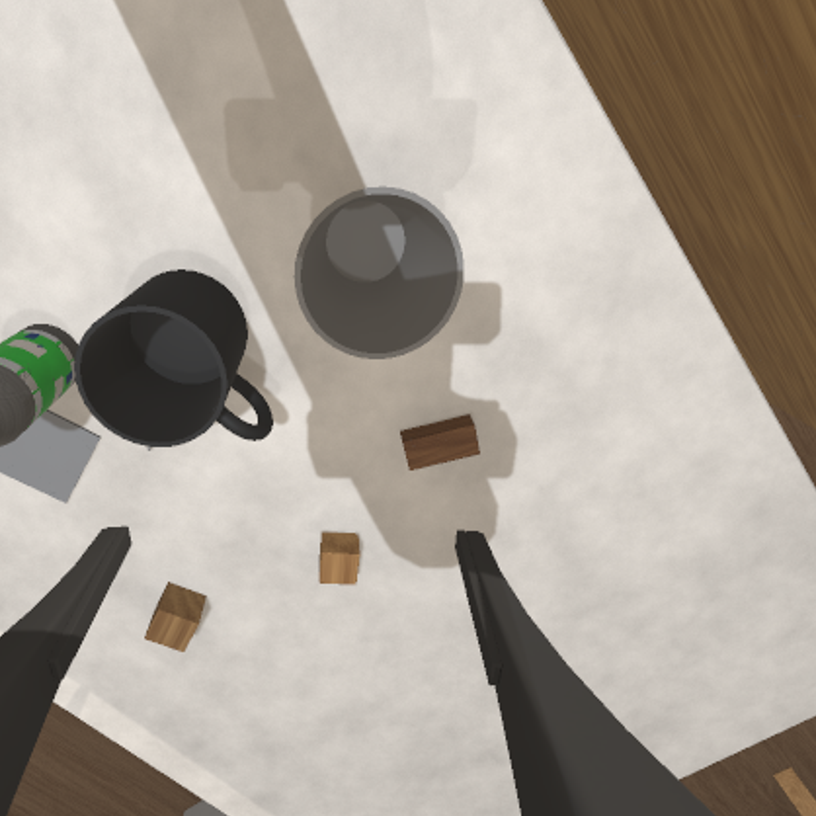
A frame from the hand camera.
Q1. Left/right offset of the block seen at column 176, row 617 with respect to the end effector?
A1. 4.9 inches to the left.

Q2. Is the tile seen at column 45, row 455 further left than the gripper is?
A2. Yes.

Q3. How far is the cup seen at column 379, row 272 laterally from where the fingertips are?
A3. 1.2 inches to the right.

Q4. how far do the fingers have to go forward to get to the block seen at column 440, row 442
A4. Approx. 11.4 inches.

